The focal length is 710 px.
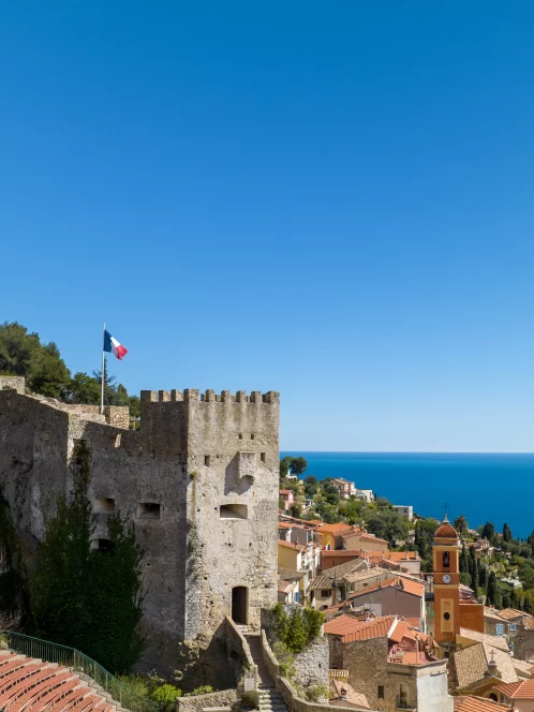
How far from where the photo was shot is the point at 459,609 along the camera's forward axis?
49.8m

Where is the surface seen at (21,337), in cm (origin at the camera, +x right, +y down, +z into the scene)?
(-2671, -200, 7708)

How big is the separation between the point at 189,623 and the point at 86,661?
3991mm

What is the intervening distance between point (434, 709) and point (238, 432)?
587 inches

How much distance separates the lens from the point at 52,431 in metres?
30.6

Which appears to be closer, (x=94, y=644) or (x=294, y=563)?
(x=94, y=644)

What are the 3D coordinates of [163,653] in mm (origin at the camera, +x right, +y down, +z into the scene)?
(-3997, 11498, 27093)

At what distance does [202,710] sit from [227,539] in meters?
6.52

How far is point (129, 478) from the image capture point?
94.0ft

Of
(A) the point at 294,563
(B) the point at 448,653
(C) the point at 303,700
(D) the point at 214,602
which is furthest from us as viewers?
(A) the point at 294,563

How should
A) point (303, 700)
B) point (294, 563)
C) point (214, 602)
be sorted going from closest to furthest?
point (303, 700) < point (214, 602) < point (294, 563)

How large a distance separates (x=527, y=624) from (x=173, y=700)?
42674 mm

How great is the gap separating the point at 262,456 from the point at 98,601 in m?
8.62

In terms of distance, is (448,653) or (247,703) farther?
(448,653)

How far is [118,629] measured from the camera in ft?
90.1

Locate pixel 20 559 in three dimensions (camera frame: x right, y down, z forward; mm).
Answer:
(-10975, 9074, 31305)

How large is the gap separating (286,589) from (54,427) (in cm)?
2006

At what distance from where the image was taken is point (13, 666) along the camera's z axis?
23.3m

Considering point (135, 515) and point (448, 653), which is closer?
point (135, 515)

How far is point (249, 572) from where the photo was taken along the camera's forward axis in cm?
2817

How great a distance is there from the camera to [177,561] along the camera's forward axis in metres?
27.3

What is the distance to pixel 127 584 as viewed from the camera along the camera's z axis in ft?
92.0

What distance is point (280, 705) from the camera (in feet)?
78.0
